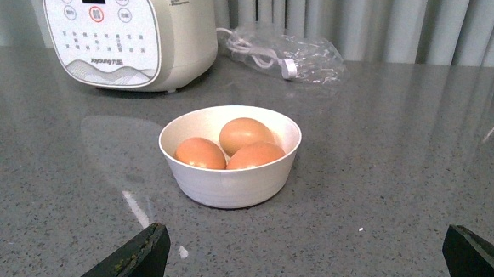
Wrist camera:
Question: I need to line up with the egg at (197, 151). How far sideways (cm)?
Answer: Left 6.8cm.

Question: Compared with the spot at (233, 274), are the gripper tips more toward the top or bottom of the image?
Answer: Top.

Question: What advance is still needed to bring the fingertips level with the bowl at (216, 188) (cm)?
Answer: 12.9cm.

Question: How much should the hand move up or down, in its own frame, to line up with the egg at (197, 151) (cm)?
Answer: Down 6.0cm.

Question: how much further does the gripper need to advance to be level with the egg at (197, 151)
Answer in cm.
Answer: 15.9cm.

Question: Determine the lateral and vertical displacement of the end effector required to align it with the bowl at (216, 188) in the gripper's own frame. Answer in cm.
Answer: Left 5.0cm and down 7.4cm.

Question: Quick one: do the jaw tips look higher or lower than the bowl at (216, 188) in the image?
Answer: Lower.

